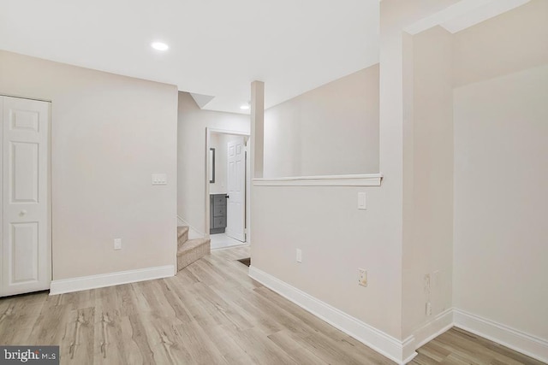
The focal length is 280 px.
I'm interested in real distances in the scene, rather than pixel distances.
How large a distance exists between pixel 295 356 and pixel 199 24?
2.59 m

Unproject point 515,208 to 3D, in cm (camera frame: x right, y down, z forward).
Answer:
(171, 18, 197)

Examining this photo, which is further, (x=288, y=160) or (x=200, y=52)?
(x=288, y=160)

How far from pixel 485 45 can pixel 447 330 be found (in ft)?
7.31

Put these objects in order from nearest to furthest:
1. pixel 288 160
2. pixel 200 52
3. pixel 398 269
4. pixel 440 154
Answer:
pixel 398 269
pixel 440 154
pixel 200 52
pixel 288 160

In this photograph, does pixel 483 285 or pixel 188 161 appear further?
pixel 188 161

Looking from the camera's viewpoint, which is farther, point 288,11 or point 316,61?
point 316,61

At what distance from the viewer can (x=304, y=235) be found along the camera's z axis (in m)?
2.65

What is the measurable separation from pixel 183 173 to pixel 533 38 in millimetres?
4328

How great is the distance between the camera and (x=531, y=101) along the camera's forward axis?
6.21 feet

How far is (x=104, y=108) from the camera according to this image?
3154 millimetres

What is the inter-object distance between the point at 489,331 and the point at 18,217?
4.32 m

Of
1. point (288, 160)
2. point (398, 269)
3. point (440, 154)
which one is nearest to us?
point (398, 269)

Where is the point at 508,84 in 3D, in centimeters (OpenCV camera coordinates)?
(170, -71, 201)

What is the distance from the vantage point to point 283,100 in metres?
4.33

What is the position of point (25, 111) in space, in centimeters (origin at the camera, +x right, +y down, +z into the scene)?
(-253, -72, 281)

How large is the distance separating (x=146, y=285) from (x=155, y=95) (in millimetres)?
2291

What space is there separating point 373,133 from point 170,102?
251 cm

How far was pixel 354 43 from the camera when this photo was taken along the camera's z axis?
252 cm

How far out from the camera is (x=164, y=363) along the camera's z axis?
179 centimetres

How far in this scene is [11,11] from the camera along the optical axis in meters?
2.07

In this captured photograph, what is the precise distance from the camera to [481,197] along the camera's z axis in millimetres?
2135

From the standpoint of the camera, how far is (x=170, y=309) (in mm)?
2572
